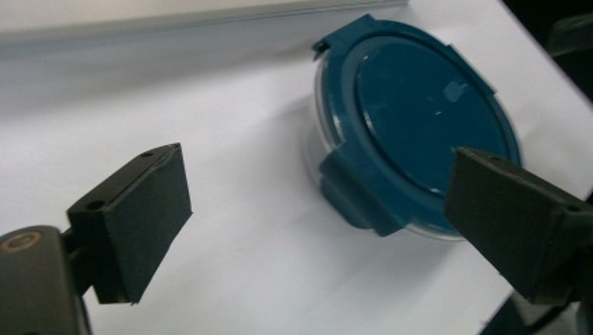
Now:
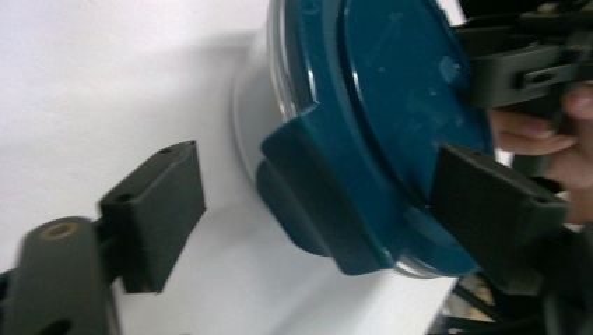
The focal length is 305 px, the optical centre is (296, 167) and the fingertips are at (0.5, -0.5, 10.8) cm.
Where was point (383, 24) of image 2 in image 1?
[389, 76]
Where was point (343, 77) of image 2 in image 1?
[361, 121]
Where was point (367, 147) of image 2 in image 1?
[382, 158]
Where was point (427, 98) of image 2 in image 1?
[434, 117]
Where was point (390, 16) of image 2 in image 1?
[395, 68]
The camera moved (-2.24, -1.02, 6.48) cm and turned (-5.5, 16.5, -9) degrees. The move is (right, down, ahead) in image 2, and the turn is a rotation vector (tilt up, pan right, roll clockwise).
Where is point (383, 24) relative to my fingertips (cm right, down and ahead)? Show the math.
Match in image 1: (389, 76)
Lens distortion: small
Without the rotation = (389, 76) rotated by (5.5, -16.5, 9) degrees = (315, 57)
Shift in x = 315 - 383 = -68 px
Pixels from centre = 315 - 296 = 19 px
Depth = (focal length × move right - pixels from centre × move ahead) / shift = (305 × (-2.24) - 19 × 6.48) / (-68) = (-683.2 - 123.12) / (-68) = -806.32 / (-68) = 11.9 cm
Right of the camera = (x - centre x) × depth / focal length = (383 - 296) × 11.9 / 305 = 3.4 cm
Down from the camera = (y - centre y) × depth / focal length = (24 - 167) × 11.9 / 305 = -5.6 cm
Offset = (right, down, depth) - fingertips = (3.4, -5.6, 11.9) - (0.5, -0.5, 10.8) = (2.9, -5.1, 1.1) cm
Between the fingers? no
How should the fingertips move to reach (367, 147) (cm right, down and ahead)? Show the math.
Match in image 1: (382, 158)
Lens distortion: small
Without the rotation = (382, 158) rotated by (5.5, -16.5, 9) degrees = (295, 136)
Shift in x = 295 - 367 = -72 px
Pixels from centre = 295 - 296 = -1 px
Depth = (focal length × move right - pixels from centre × move ahead) / shift = (305 × (-2.24) - (-1) × 6.48) / (-72) = (-683.2 - (-6.48)) / (-72) = -676.72 / (-72) = 9.4 cm
Right of the camera = (x - centre x) × depth / focal length = (367 - 296) × 9.4 / 305 = 2.2 cm
Down from the camera = (y - centre y) × depth / focal length = (147 - 167) × 9.4 / 305 = -0.6 cm
Offset = (right, down, depth) - fingertips = (2.2, -0.6, 9.4) - (0.5, -0.5, 10.8) = (1.7, -0.1, -1.4) cm
Between the fingers? yes
